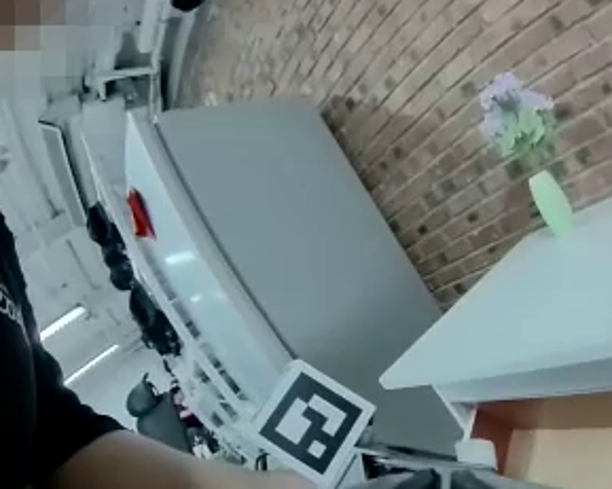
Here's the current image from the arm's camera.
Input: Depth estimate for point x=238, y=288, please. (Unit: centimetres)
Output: 78.5
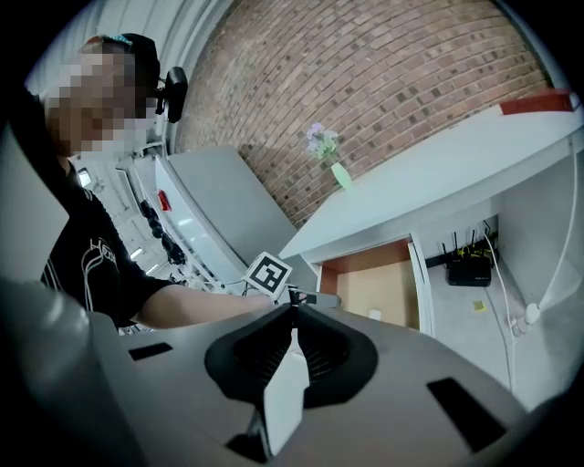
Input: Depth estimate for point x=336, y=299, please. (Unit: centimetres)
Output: 27.1
